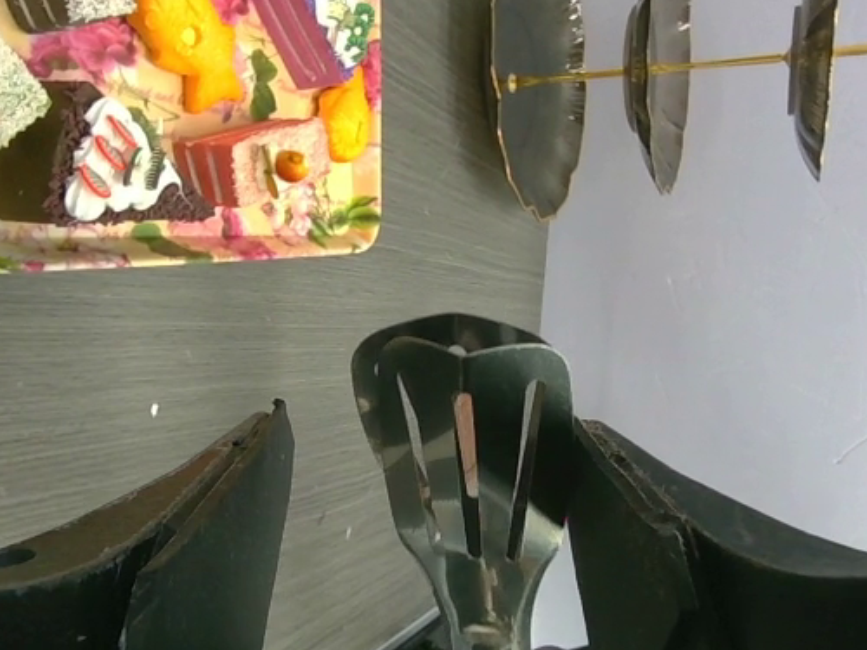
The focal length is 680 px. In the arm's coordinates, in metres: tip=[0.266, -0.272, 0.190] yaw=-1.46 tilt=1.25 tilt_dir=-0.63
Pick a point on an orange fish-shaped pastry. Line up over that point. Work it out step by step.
Orange fish-shaped pastry: pixel (176, 19)
Spot straight below the gripper: (430, 437)
Offset right in the picture ≈ 0.069 m (measured parallel to the ground, though from here the point appears left of the landing spot)
Offset up in the picture ≈ 0.135 m
Picture right, in the arm's axes = (cos(yaw), sin(yaw)) = (cos(-1.46), sin(-1.46)) = (0.111, -0.994)
Picture up, in the arm's axes = (-sin(yaw), cos(yaw)) = (0.994, 0.111)
Move = offset right * picture right + offset up * picture up = 0.069 * (0.111, -0.994) + 0.135 * (0.994, 0.111) = (0.142, -0.054) m
Target = tip + move = (0.266, -0.272) + (0.142, -0.054) = (0.408, -0.326) m
Length of the move = sqrt(0.142^2 + (-0.054)^2) = 0.152 m
Already lined up (within 0.02 m)? 0.152 >= 0.02, so no
